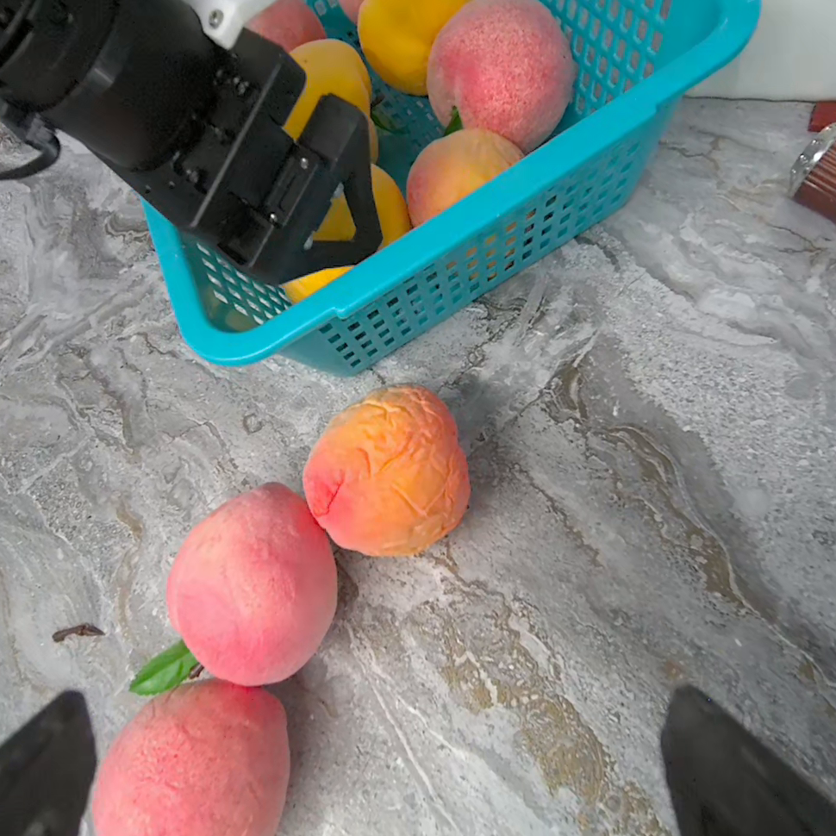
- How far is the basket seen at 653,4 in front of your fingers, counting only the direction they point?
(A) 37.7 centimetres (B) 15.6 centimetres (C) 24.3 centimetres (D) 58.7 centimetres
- C
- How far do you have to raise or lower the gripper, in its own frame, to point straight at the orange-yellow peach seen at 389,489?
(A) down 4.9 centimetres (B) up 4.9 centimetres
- A
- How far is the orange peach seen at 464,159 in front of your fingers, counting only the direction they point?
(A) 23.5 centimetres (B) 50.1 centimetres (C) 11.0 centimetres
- A
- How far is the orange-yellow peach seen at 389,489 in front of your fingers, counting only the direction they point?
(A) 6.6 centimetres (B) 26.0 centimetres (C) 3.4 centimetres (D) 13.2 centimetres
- D
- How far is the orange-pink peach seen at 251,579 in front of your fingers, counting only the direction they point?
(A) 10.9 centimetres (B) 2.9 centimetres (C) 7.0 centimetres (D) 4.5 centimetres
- A
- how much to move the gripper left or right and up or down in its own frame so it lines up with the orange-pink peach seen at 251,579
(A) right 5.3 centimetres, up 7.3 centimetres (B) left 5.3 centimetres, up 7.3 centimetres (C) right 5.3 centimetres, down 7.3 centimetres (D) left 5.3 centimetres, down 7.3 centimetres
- D
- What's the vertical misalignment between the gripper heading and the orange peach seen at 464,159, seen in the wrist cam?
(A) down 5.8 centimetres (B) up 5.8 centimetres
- B
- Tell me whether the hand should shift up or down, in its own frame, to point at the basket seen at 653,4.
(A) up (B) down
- A
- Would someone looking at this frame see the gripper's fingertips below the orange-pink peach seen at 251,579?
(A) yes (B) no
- A
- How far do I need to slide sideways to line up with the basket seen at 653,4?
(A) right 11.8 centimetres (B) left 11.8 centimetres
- A
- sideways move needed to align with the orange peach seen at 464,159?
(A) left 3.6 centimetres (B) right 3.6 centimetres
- B
